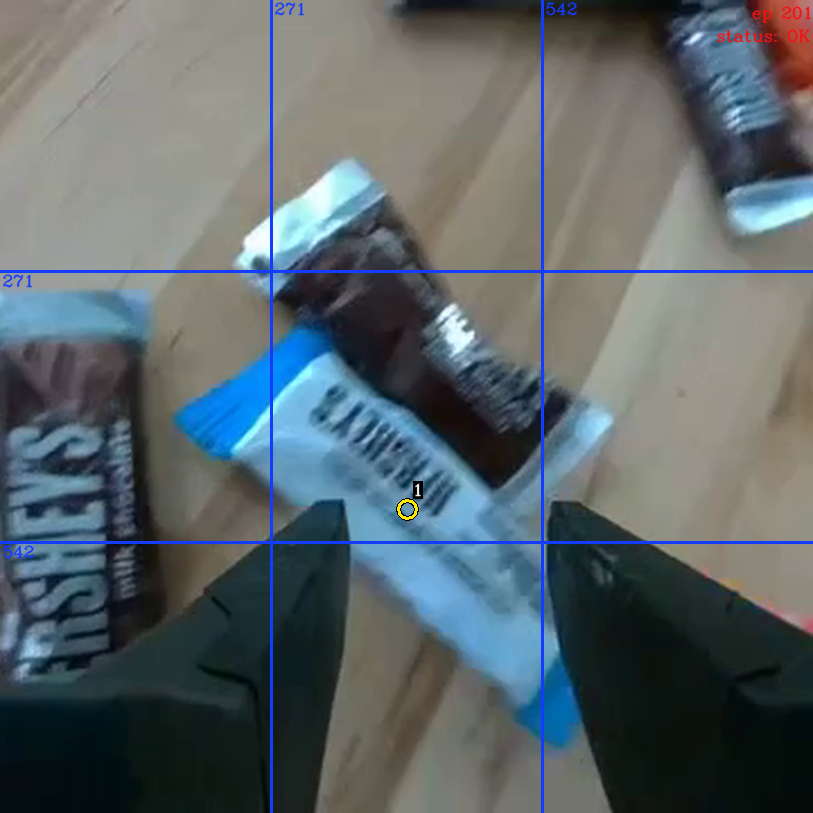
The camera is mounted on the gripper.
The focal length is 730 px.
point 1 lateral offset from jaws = left 0.7 cm
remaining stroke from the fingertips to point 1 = 2.4 cm
